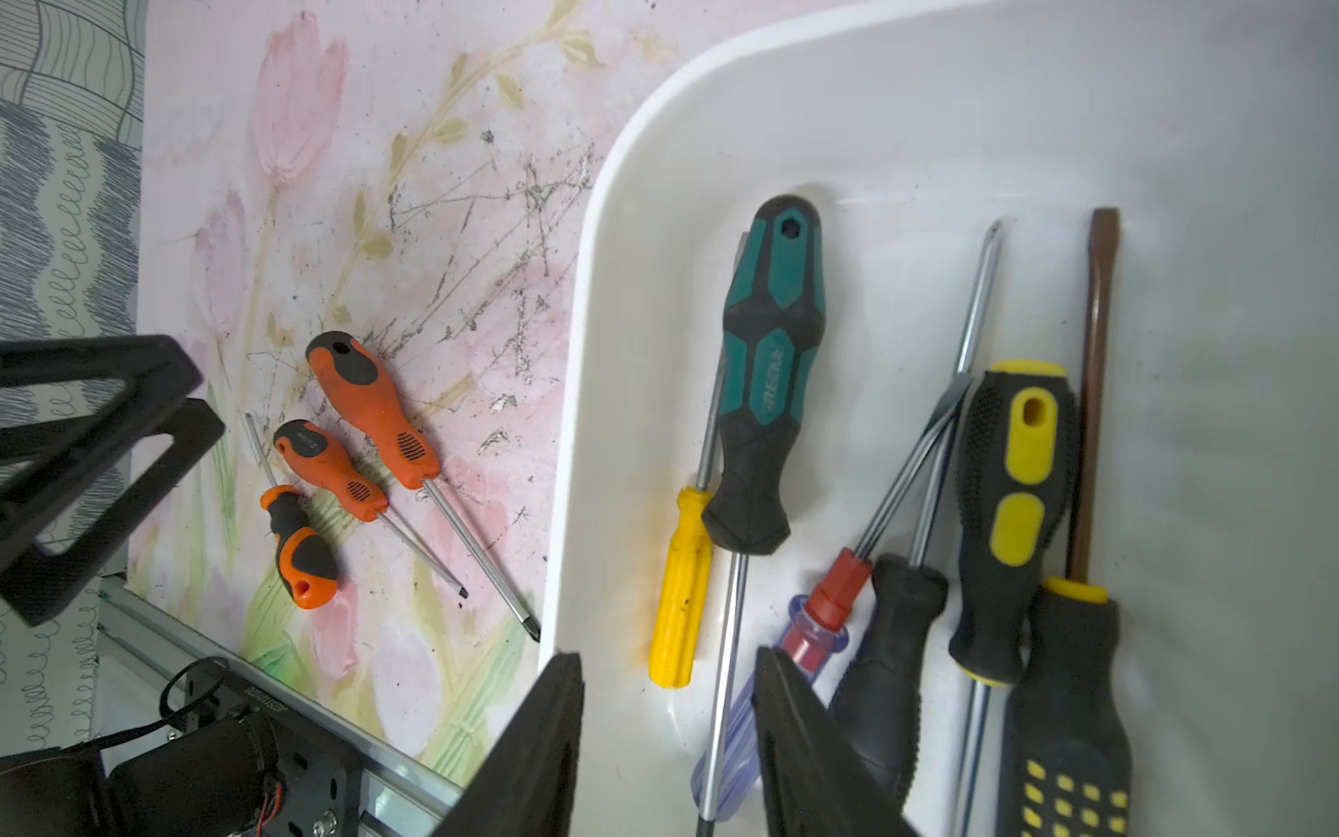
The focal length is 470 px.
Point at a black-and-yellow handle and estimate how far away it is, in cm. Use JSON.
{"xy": [1020, 428], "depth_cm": 12.2}
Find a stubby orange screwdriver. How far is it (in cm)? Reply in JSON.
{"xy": [314, 451], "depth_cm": 27.4}
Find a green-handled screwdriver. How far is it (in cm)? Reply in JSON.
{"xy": [774, 300], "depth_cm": 14.5}
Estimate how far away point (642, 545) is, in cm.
17.3
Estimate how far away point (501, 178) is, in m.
0.240
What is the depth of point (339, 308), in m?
0.299
